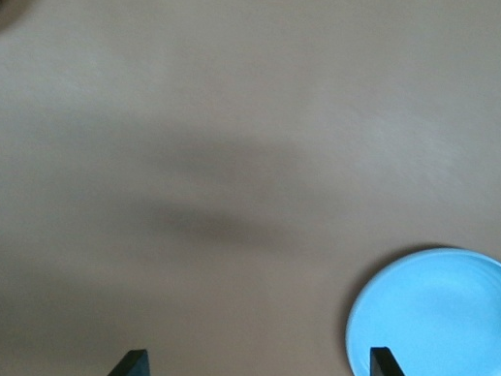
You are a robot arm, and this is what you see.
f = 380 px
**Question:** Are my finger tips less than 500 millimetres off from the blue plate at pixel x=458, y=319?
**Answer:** yes

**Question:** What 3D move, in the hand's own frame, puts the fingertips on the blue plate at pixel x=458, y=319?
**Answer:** 199 millimetres right, then 77 millimetres down, then 226 millimetres forward

